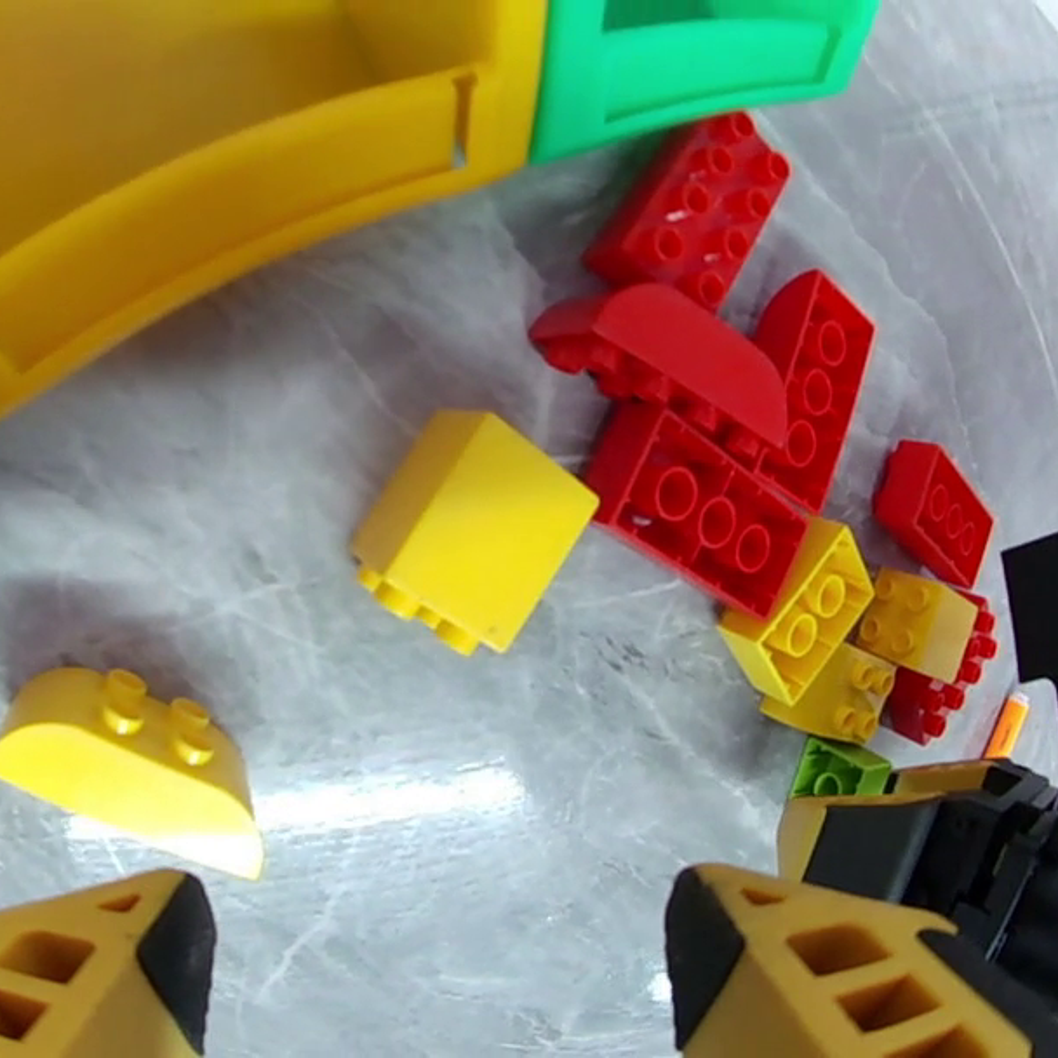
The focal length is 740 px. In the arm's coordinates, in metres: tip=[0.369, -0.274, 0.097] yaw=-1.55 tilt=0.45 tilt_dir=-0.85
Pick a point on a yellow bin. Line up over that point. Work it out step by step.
Yellow bin: pixel (13, 178)
Going straight down, the gripper lands at: (323, 680)
Gap right in the image ≈ -0.071 m
Gap up in the image ≈ 0.119 m
Image right, in the arm's axes = (cos(yaw), sin(yaw)) = (cos(-1.55), sin(-1.55)) = (0.021, -1.000)
Image up, in the arm's axes = (-sin(yaw), cos(yaw)) = (1.000, 0.021)
Move = gap right · image right + gap up · image up = -0.071 · (0.021, -1.000) + 0.119 · (1.000, 0.021) = (0.118, 0.073) m
New position = tip + move = (0.369, -0.274) + (0.118, 0.073) = (0.487, -0.201) m
Length of the move = √(0.118² + 0.073²) = 0.139 m
Already lined up (within 0.02 m)? 0.139 ≥ 0.02, so no
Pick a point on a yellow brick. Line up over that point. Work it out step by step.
Yellow brick: pixel (475, 522)
Going straight down, the gripper lands at: (323, 680)
Gap right in the image ≈ 0.026 m
Gap up in the image ≈ 0.041 m
Image right, in the arm's axes = (cos(yaw), sin(yaw)) = (cos(-1.55), sin(-1.55)) = (0.021, -1.000)
Image up, in the arm's axes = (-sin(yaw), cos(yaw)) = (1.000, 0.021)
Move = gap right · image right + gap up · image up = 0.026 · (0.021, -1.000) + 0.041 · (1.000, 0.021) = (0.042, -0.025) m
New position = tip + move = (0.369, -0.274) + (0.042, -0.025) = (0.411, -0.299) m
Length of the move = √(0.042² + (-0.025)²) = 0.049 m
Already lined up (within 0.02 m)? 0.049 ≥ 0.02, so no
